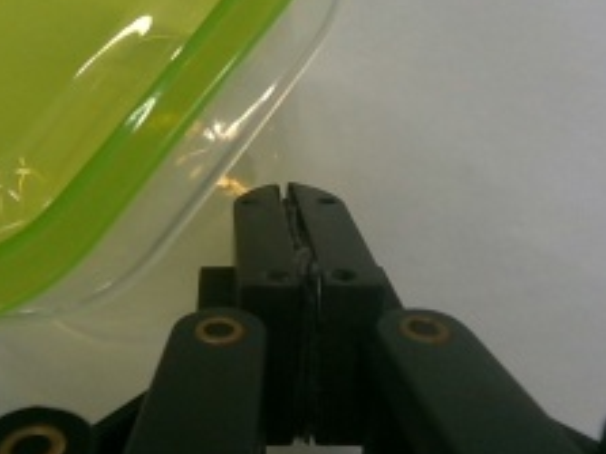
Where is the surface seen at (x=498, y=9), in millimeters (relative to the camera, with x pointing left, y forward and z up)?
(-45, 141, 51)

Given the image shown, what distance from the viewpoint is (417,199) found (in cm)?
13.3

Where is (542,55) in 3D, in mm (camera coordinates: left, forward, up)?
(-52, 136, 38)

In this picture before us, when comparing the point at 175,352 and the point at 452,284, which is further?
the point at 452,284

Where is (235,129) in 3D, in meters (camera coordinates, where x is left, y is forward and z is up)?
(0.016, 0.136, 0.023)

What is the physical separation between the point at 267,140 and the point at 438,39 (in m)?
0.048

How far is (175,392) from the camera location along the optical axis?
6.1 centimetres

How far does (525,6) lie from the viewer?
0.140 m

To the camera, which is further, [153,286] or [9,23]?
[9,23]

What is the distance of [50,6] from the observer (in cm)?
16.4

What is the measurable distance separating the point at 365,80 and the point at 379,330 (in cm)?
8.4

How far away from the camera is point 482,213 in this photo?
5.13 inches

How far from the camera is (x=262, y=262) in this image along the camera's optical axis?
0.277ft

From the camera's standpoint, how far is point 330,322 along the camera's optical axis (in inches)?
3.11

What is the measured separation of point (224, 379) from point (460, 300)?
0.074 m

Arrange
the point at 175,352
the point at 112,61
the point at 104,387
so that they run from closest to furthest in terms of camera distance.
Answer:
the point at 175,352 → the point at 104,387 → the point at 112,61

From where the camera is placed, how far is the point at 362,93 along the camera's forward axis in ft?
0.466

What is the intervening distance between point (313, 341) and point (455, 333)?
1.8 centimetres

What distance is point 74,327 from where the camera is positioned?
0.133 m

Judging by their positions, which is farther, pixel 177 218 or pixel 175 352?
pixel 177 218

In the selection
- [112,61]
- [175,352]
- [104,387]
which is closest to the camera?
[175,352]

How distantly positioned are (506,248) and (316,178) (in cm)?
4.2
